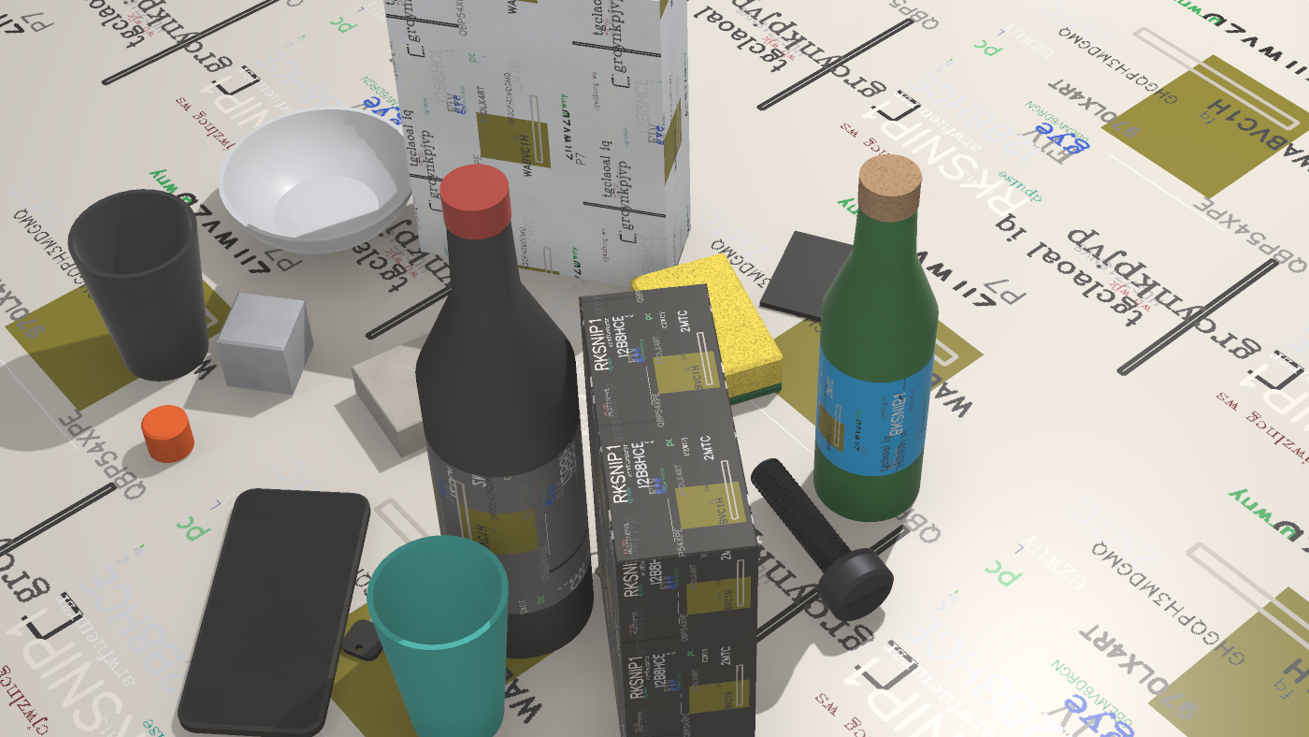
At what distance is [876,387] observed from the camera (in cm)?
108.2

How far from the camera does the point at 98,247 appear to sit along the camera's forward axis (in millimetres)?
1222

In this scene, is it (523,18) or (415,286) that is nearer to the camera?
(523,18)

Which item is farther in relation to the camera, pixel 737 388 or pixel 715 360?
pixel 737 388

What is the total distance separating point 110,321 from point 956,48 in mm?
598

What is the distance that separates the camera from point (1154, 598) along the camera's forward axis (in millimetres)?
1125

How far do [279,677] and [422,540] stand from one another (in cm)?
12.9

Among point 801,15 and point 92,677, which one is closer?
point 92,677

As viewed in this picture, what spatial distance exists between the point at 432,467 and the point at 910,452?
267mm

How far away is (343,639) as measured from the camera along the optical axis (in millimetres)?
1116

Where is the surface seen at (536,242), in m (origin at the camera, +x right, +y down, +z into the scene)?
(-0.072, -0.077, 1.284)

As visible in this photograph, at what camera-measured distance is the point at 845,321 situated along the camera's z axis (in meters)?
1.063

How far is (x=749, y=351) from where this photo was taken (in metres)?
1.213

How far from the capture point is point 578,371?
1246mm

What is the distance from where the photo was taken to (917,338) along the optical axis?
1.065 meters

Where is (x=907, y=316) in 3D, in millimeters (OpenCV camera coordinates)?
(127, -26, 1056)

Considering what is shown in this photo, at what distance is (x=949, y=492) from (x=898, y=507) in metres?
0.035
